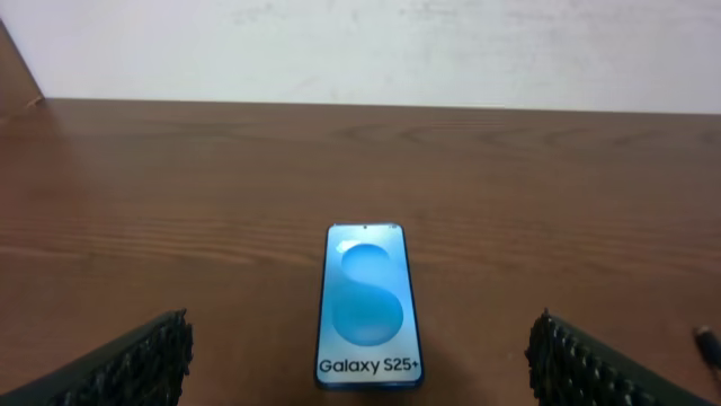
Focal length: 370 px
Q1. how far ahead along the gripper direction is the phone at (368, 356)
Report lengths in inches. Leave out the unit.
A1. 4.4

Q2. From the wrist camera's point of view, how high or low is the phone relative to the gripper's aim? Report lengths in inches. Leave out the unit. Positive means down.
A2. 5.4

